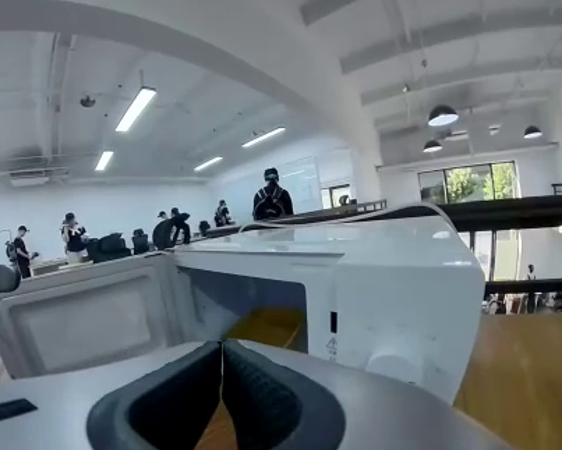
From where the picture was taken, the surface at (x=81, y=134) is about 313 cm away.
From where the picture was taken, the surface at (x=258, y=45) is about 150 cm away.
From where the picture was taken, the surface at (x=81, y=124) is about 285 cm away.
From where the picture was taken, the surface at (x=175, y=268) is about 37 cm away.
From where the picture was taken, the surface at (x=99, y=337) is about 26 cm away.
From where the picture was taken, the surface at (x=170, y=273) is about 37 cm away.
